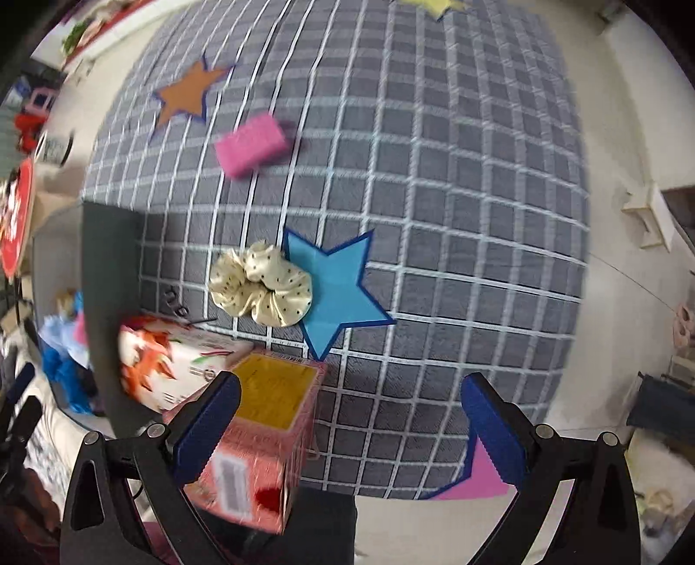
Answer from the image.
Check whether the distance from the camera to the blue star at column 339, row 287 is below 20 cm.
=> no
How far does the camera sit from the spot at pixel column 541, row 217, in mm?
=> 233 mm
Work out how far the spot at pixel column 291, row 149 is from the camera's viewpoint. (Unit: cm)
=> 24.7 cm
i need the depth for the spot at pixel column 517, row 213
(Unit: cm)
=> 23.6 cm
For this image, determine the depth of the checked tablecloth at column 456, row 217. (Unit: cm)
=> 24.3 cm
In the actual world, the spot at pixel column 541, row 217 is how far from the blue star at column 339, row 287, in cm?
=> 23.8 cm
